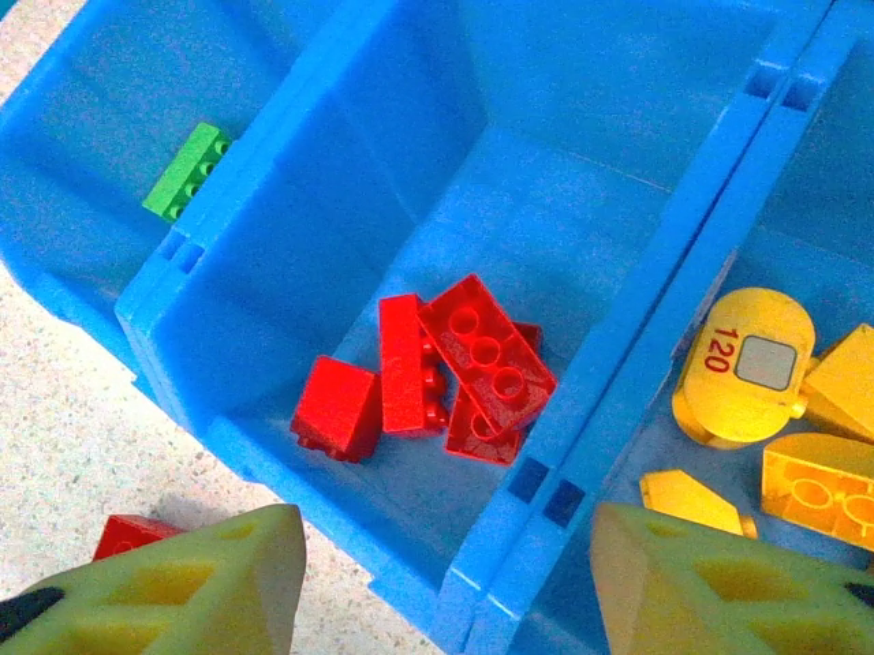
**The red lego at (337,416) won't move. To reach it, does the green brick at (208,143) go up or down in the image?**
Down

**Horizontally in the frame, is the green brick at (208,143) to the right or left of the hand?**
Left

**Horizontally in the image, which side of the gripper is the red lego at (337,416) on?**
Left

